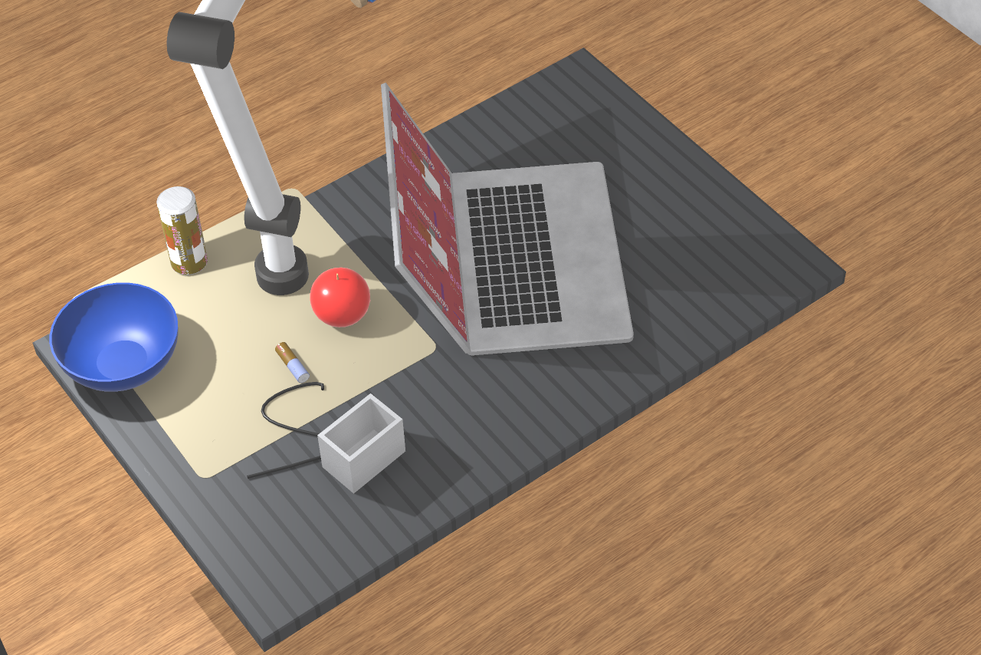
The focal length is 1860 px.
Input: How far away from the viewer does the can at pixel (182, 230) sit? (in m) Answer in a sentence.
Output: In camera coordinates, the can at pixel (182, 230) has a depth of 2.57 meters.
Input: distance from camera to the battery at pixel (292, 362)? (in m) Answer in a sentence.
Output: The battery at pixel (292, 362) is at a depth of 2.52 meters.
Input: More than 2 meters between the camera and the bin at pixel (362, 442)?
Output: Yes.
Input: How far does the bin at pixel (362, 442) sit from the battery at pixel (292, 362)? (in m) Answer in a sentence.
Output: The segment joining the battery at pixel (292, 362) and the bin at pixel (362, 442) has a length of 0.16 meters.
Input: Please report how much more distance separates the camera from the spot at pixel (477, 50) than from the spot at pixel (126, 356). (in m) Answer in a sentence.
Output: Along the optical axis, the spot at pixel (477, 50) is offset behind the spot at pixel (126, 356) by 1.35 meters.
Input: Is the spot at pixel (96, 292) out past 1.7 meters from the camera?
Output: Yes.
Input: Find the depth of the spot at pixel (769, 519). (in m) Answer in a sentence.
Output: The distance from the camera to the spot at pixel (769, 519) is 3.14 meters.
